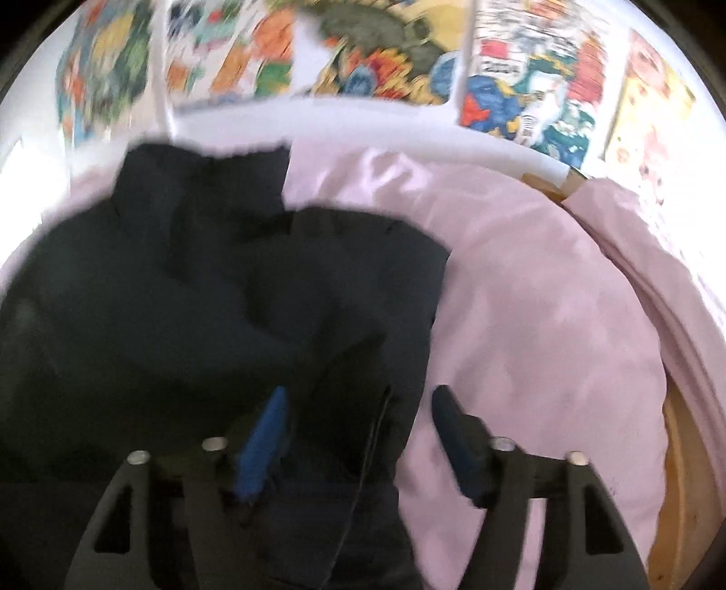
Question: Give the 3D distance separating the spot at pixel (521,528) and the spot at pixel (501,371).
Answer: approx. 12.8 centimetres

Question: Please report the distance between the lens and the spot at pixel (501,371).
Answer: approx. 15.7 centimetres

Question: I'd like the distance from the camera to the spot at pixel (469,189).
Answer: approx. 27.9 centimetres

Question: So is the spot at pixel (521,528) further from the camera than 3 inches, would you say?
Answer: no

